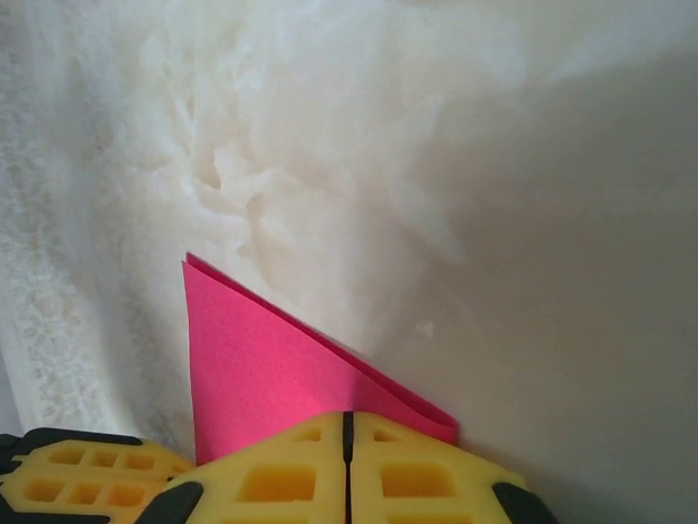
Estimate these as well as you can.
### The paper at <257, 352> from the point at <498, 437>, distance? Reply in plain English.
Straight-line distance, the paper at <257, 352> to the point at <498, 437>: 6.7 cm.

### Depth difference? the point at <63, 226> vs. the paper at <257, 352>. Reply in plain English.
The point at <63, 226> is more remote from the camera than the paper at <257, 352> by 10.7 cm.

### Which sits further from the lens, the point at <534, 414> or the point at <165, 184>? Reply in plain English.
Between the point at <165, 184> and the point at <534, 414>, the greater distance from the camera belongs to the point at <165, 184>.

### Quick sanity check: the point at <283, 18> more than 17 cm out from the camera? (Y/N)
N

